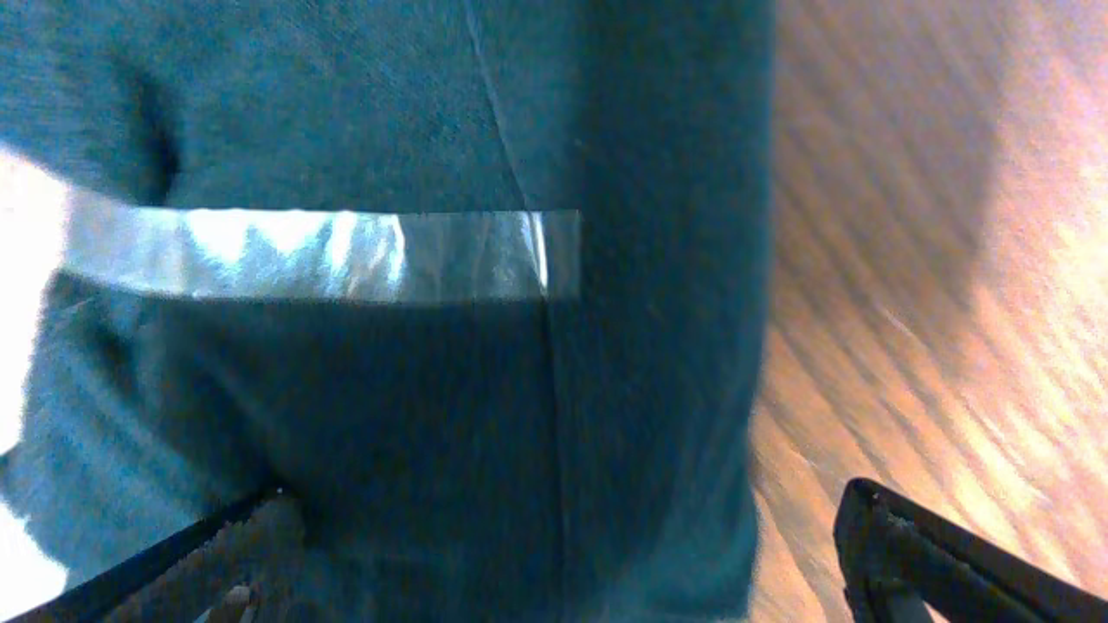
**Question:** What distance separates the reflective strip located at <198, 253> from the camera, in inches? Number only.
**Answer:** 4.0

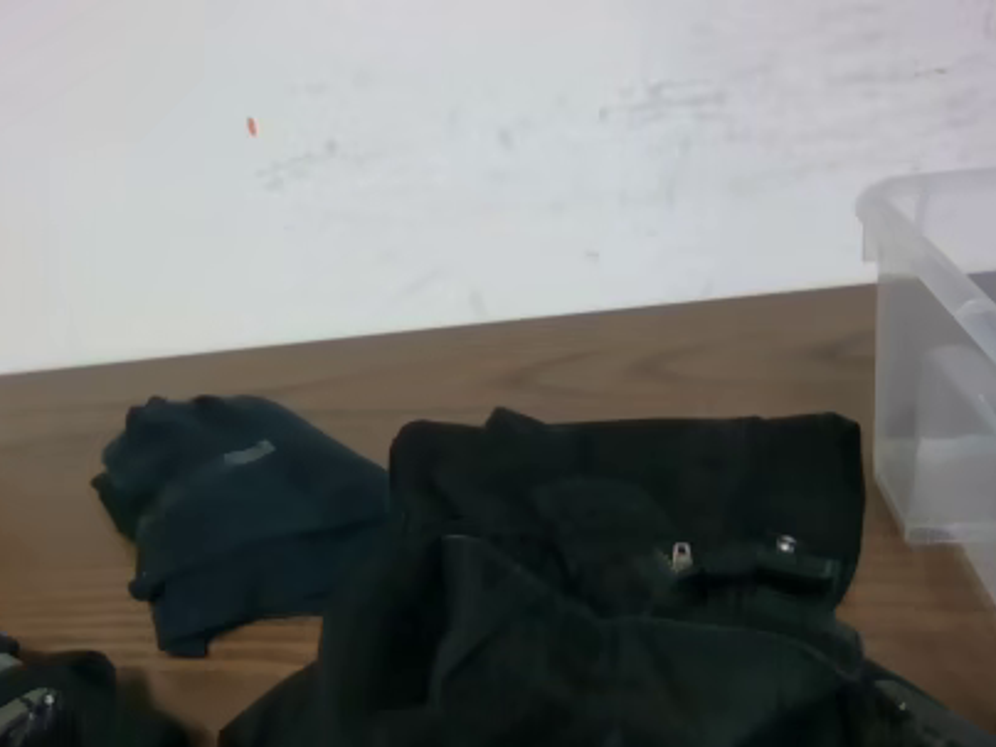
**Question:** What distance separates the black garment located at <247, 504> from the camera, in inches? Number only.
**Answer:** 15.5

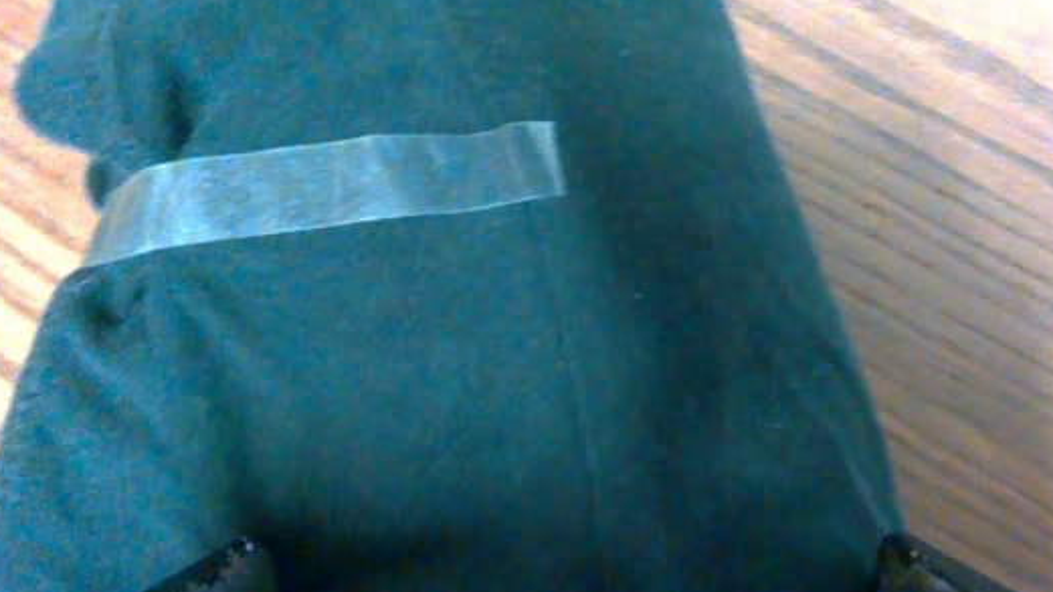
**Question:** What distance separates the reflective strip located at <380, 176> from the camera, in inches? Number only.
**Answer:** 4.7

